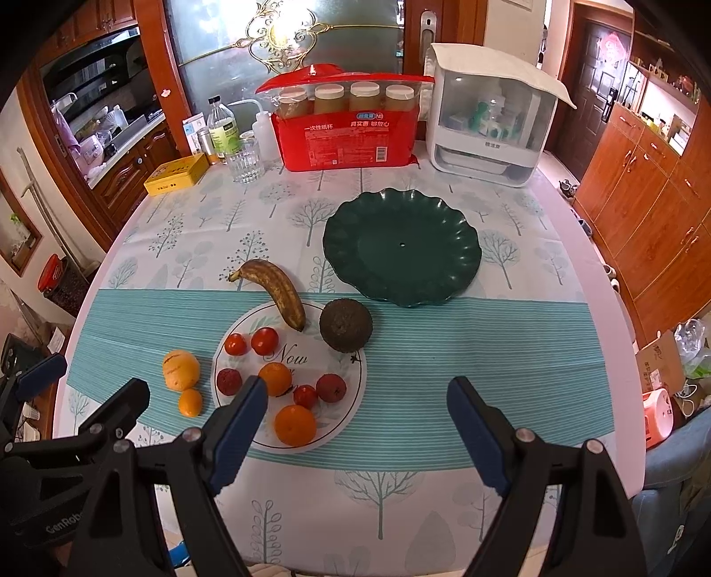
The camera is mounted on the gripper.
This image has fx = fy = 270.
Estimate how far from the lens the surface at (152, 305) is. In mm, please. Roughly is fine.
378 millimetres from the camera.
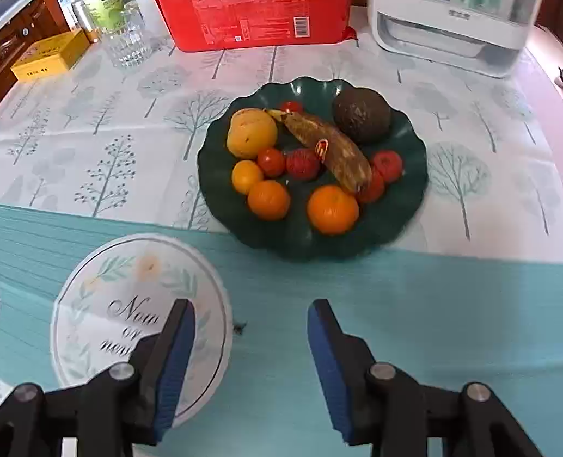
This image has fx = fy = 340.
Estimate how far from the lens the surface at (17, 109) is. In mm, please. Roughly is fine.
492 millimetres from the camera.
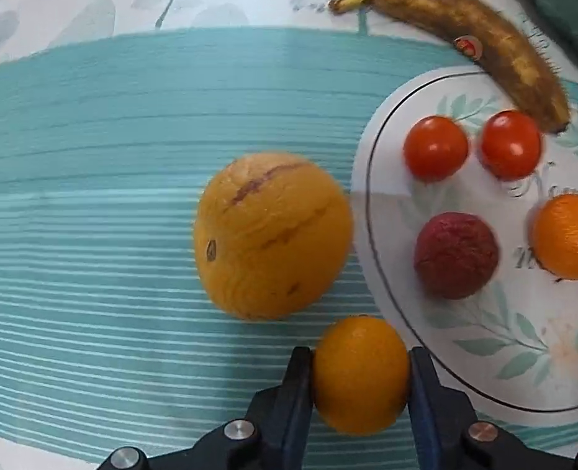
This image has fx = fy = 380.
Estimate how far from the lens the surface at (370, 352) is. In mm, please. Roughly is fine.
103 millimetres from the camera.
